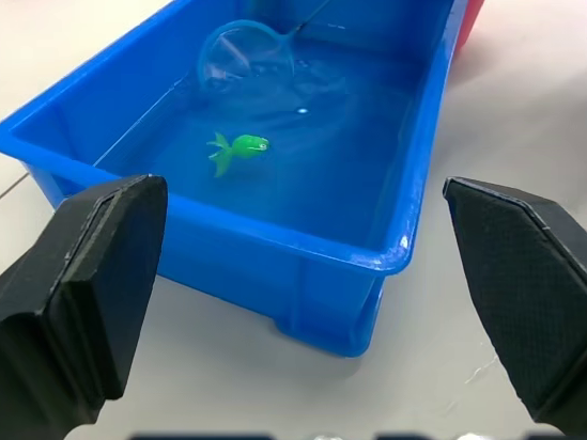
Query: how far away is pixel <108, 370> from the camera in this shot
[A] 0.288 meters
[B] 0.609 meters
[C] 0.065 meters
[D] 0.136 meters
Result: C
Query: In the actual world, pixel <465, 230> is how far from pixel <535, 328>?
Result: 0.027 meters.
Query: How far off is pixel <324, 355> from pixel <108, 370>?
[A] 0.099 meters
[B] 0.145 meters
Result: B
Query: Give me the depth of pixel <535, 328>.
[A] 0.137 meters
[B] 0.069 meters
[C] 0.532 meters
[D] 0.270 meters
Result: B
Query: need distance pixel <237, 184> to pixel <540, 320>
[A] 0.087 meters
[B] 0.132 meters
[C] 0.058 meters
[D] 0.199 meters
Result: D
